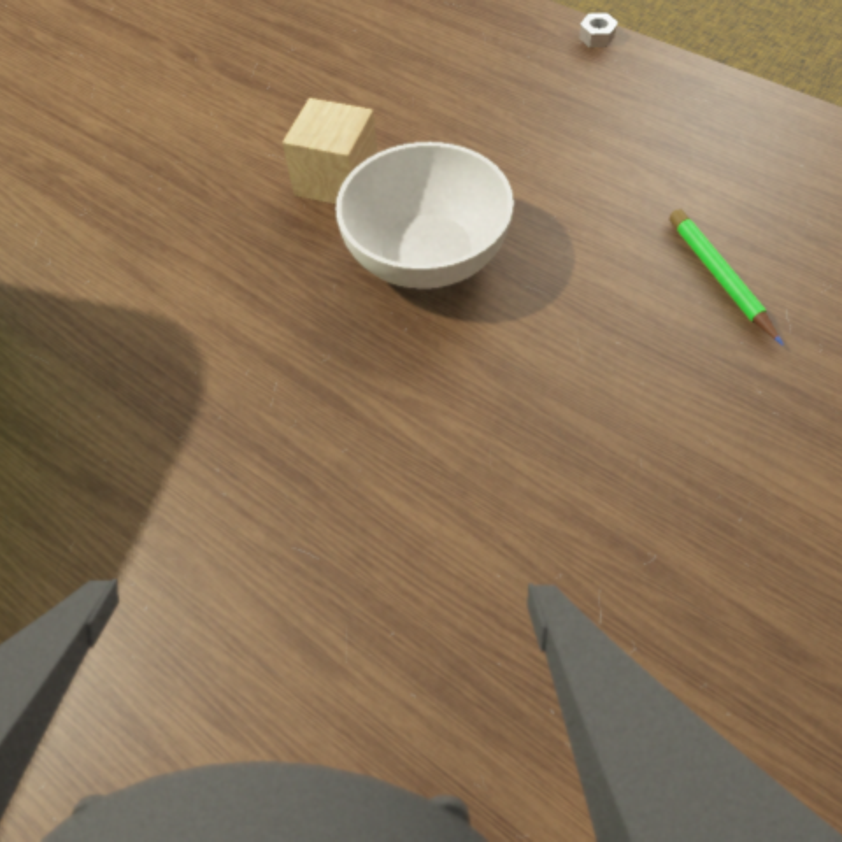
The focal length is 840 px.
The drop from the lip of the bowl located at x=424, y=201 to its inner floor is 0.032 m.
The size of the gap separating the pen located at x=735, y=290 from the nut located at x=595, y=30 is 0.151 m.
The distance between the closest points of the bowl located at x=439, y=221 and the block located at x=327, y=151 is 0.008 m.
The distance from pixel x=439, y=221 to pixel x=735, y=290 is 0.155 m.
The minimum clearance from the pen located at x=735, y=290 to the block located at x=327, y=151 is 0.164 m.
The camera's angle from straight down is 32 degrees.
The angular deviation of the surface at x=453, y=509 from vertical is 90 degrees.
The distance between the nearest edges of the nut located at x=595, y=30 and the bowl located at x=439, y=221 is 0.155 m.
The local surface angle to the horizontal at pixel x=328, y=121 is 0 degrees.
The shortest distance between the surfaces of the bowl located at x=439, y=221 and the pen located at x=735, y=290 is 0.088 m.
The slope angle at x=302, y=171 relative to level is 90 degrees.
